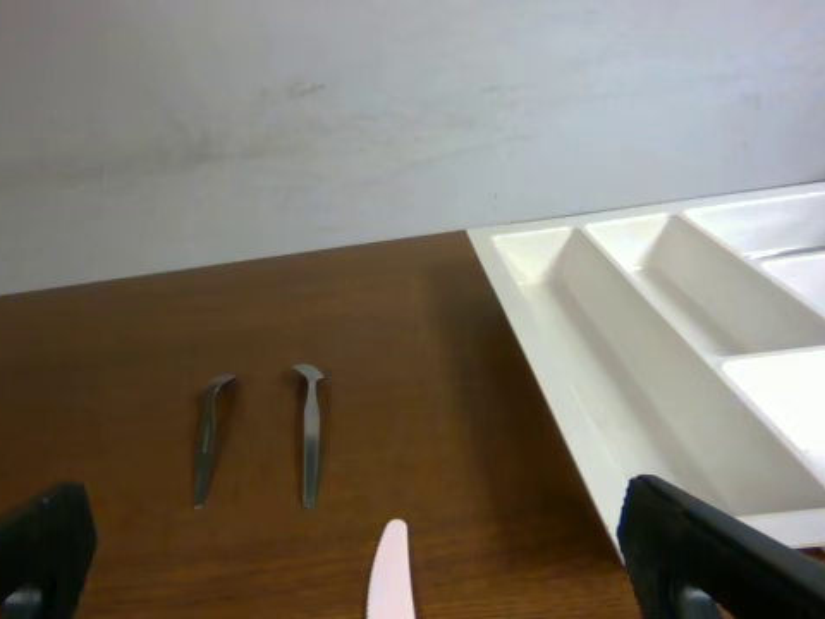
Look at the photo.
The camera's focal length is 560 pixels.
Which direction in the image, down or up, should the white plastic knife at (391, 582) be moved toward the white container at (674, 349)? Up.
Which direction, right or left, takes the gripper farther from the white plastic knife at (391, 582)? Left.
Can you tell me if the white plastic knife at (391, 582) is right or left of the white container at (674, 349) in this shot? Left.
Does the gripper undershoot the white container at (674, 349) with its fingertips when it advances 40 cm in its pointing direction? No.
